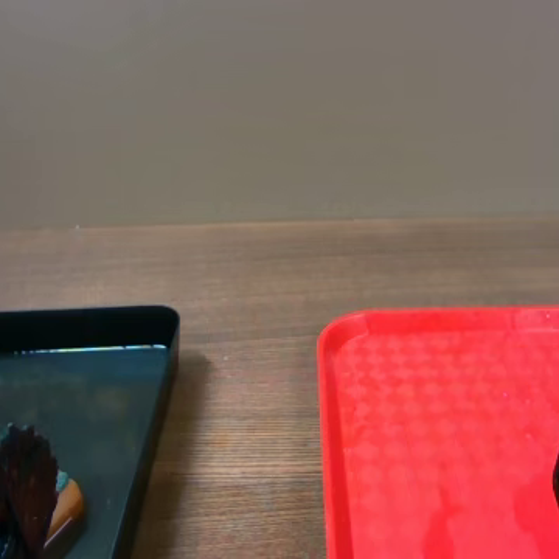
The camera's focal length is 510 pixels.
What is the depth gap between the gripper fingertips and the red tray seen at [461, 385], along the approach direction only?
0.22 meters.

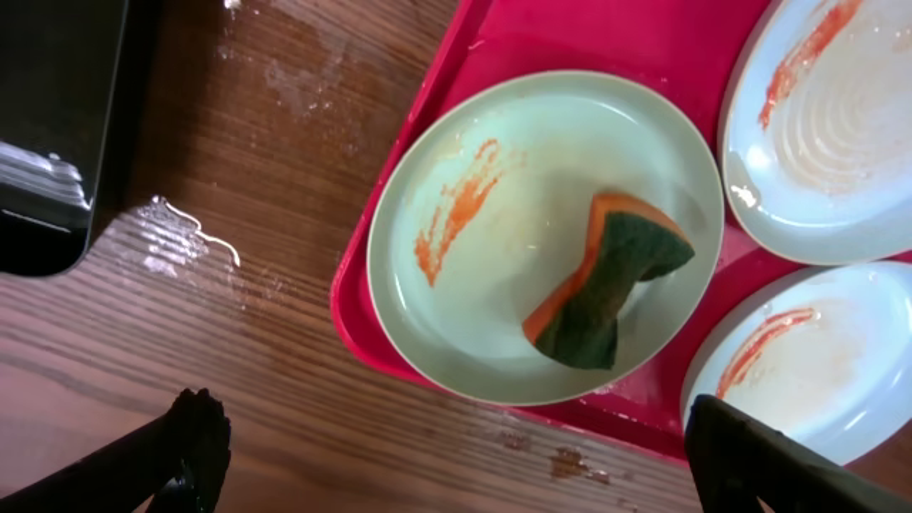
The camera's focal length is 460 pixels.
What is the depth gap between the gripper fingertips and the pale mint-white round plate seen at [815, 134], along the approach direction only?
0.17 meters.

